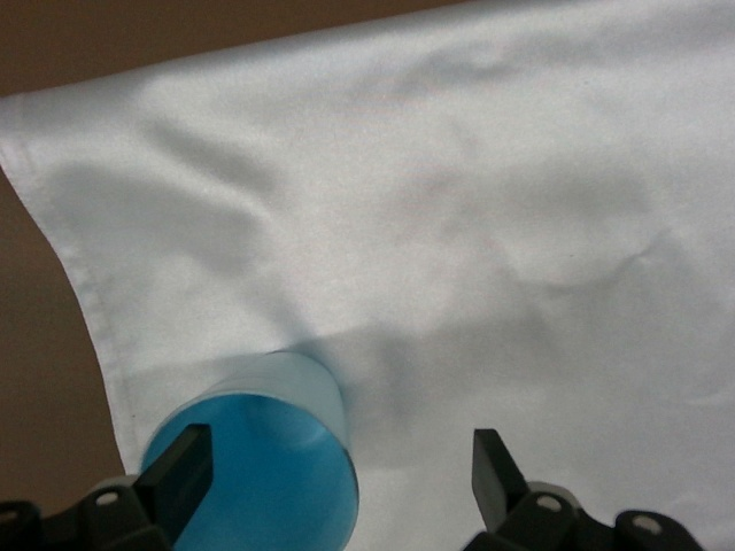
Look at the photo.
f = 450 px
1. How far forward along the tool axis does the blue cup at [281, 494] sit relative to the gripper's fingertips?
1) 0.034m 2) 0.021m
1
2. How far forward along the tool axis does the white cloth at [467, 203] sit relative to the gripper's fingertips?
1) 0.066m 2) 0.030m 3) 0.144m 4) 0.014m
1
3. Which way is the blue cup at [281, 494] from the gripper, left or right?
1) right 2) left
2
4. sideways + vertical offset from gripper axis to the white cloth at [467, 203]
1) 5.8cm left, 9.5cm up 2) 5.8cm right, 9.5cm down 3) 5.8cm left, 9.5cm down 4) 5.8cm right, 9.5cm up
4
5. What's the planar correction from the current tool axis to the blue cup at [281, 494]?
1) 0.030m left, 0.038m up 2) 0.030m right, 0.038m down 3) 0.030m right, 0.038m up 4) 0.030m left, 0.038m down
4
